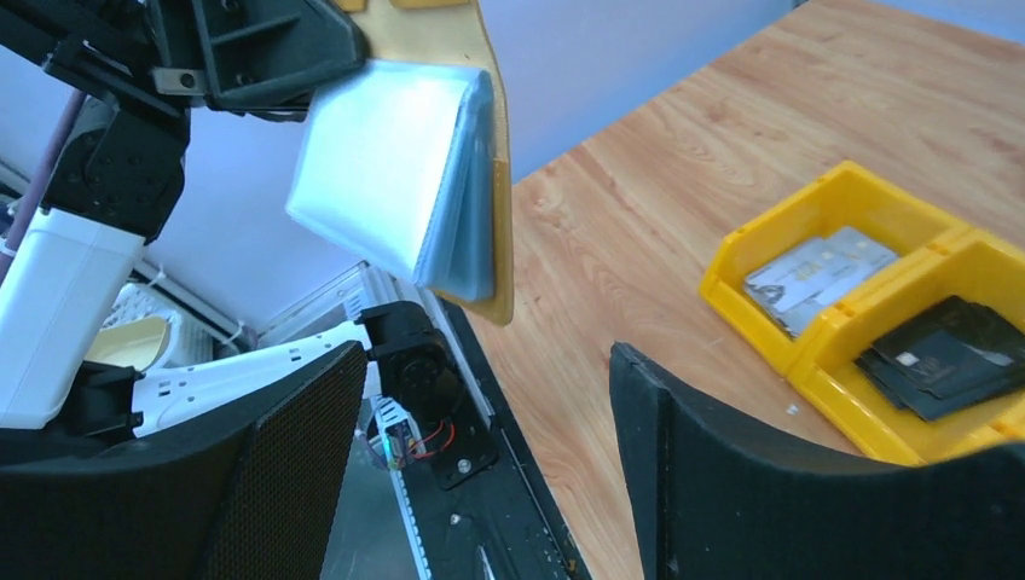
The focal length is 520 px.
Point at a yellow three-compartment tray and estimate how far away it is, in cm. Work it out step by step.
Pixel: (959, 260)
Endpoints: (814, 404), (976, 228)
Apparent size = sqrt((976 - 814)^2 + (404 - 228)^2) = 239 px
Real size: about 18.5 cm
Distance = focal length * real size / apparent size = 520 * 18.5 / 239 = 40.3 cm
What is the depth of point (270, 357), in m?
0.46
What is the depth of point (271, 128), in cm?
63.5
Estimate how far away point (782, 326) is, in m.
0.48
